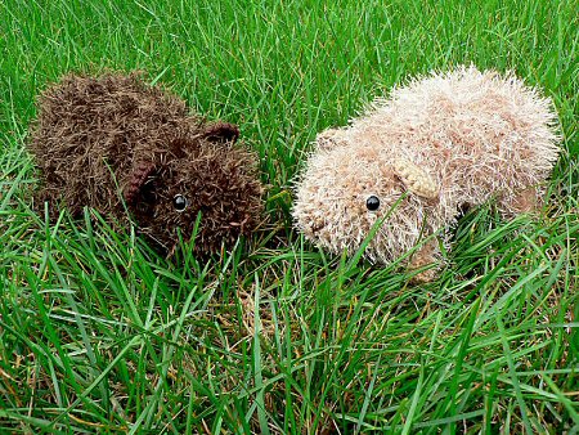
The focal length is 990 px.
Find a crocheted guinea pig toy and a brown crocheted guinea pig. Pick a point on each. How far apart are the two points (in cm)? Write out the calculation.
Crocheted guinea pig toy: at (427, 162), depth ≈ 64.9 cm
Brown crocheted guinea pig: at (142, 162), depth ≈ 63.6 cm
Difference across the image ≈ 18.5 cm
Depth difference = 64.9 - 63.6 = 1.3 cm
Straight-line distance = √(difference across the image² + depth difference²) = √(18.5² + 1.3²) = 18.5 cm
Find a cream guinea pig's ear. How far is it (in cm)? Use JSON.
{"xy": [416, 179], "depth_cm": 62.6}
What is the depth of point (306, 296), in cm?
63.1
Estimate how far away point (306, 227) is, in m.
0.65
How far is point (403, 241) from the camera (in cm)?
63.3
